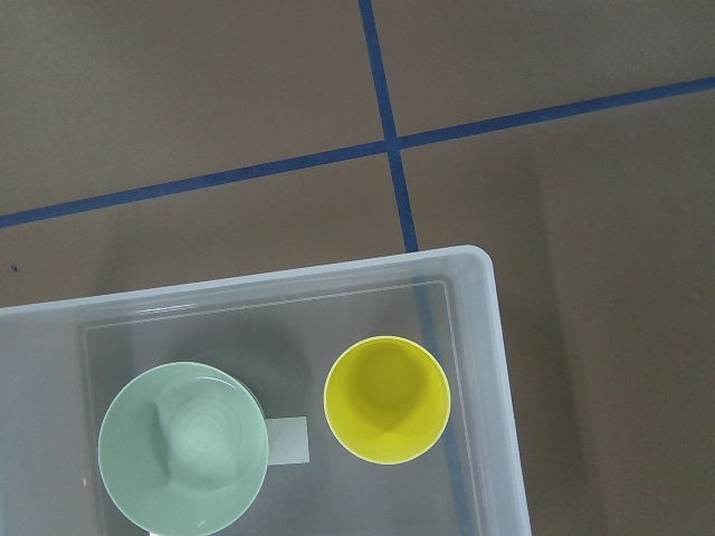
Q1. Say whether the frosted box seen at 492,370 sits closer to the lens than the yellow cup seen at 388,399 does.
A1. yes

